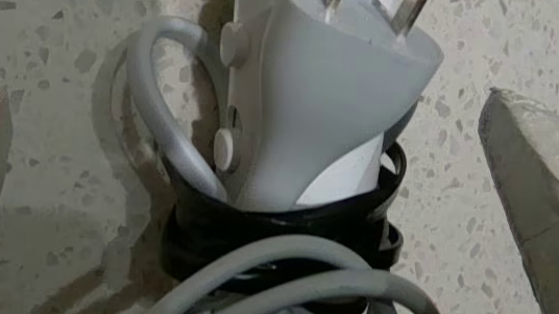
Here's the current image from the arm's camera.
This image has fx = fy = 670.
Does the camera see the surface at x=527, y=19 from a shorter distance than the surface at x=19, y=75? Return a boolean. False
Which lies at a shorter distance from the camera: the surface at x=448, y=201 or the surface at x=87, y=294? The surface at x=87, y=294 sits closer.
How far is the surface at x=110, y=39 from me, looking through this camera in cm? The camera is 15.3 centimetres from the surface at x=110, y=39.
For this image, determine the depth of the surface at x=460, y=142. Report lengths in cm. Close to 20.6 centimetres.
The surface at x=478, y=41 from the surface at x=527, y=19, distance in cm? Looks like 1.8 centimetres.
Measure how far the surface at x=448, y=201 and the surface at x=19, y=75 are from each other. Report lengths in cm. Straight line: 12.8 centimetres.
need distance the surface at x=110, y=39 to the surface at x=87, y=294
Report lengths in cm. 6.2 centimetres or so.
